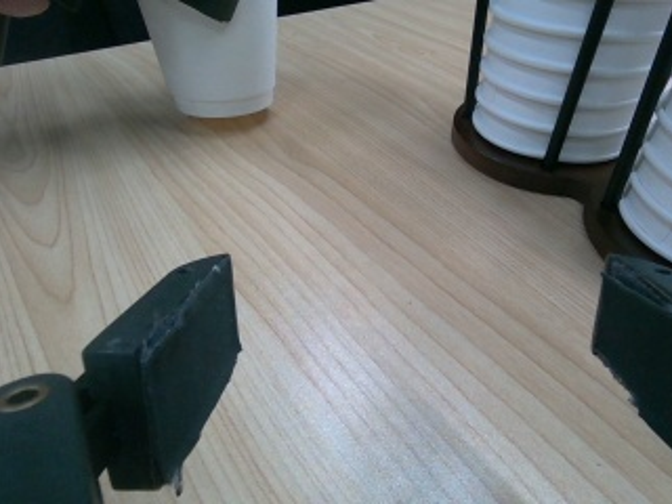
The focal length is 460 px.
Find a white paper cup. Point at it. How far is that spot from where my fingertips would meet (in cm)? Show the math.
Where the fingertips would meet: at (411, 278), depth ≈ 11.2 cm
White paper cup: at (217, 57), depth ≈ 24.9 cm
Forward = object depth - fingertip depth = 24.9 - 11.2 = 13.7 cm
Right of the fingertips ≈ -9.5 cm
Down from the fingertips ≈ -11.3 cm
Distance = √(forward² + right² + down²) = √(13.7² + (-9.5)² + (-11.3)²) = 20.1 cm
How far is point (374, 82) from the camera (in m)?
0.337
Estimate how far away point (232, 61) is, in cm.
25.4
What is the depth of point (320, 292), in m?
0.179
